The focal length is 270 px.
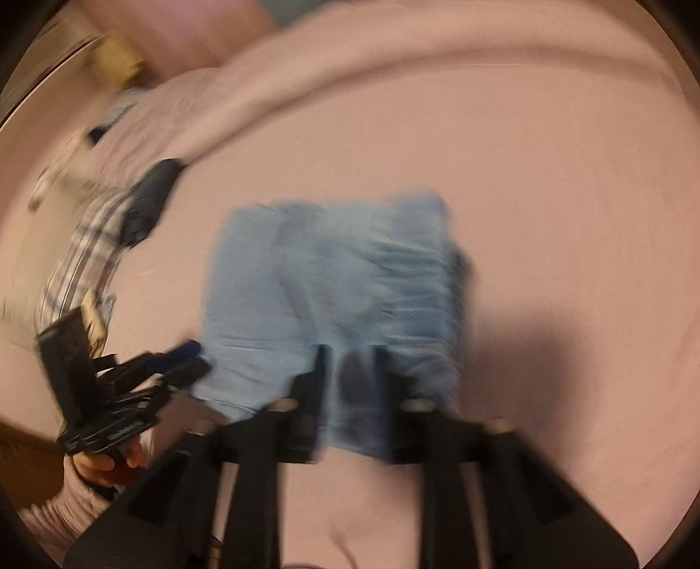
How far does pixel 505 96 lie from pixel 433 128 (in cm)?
11.1

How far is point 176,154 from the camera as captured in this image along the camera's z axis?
0.524 m

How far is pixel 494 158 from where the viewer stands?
19.0 centimetres

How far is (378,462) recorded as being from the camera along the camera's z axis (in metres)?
0.134

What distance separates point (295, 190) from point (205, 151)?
0.420m

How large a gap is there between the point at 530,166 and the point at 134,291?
0.645 metres

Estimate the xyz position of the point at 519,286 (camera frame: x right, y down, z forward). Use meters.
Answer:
(0.102, 0.000, 0.142)

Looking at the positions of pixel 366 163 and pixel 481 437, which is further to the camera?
pixel 366 163

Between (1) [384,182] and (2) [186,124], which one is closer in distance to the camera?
(1) [384,182]

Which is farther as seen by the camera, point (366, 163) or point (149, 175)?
point (149, 175)

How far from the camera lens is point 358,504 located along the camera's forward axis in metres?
0.125

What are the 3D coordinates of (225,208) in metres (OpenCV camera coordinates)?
(-0.186, -0.114, 0.351)

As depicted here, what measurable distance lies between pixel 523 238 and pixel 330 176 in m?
0.200

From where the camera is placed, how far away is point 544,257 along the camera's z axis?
14.1 centimetres

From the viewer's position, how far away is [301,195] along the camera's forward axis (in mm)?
277

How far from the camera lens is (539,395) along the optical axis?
0.366 feet

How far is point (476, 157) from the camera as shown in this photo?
7.83 inches

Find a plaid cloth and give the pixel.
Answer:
(83,254)
